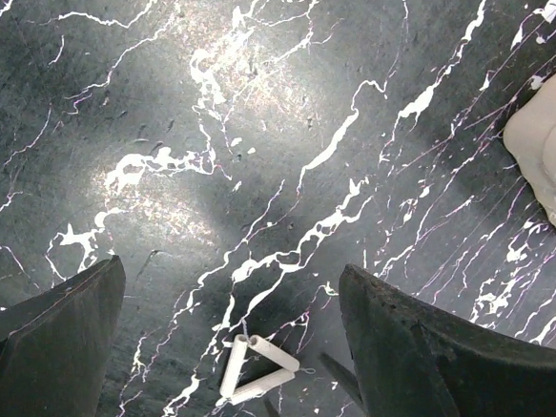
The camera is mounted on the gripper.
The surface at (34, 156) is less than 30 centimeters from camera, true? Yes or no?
yes

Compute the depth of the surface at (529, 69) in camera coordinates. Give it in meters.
0.309 meters from the camera.

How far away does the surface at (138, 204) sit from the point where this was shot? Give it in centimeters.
23.9 centimeters.

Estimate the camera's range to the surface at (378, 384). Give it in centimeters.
The depth is 11.2 centimeters.

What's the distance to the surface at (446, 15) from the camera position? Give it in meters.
About 0.268 meters from the camera.

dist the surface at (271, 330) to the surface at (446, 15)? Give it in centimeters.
That's roughly 24.5 centimeters.

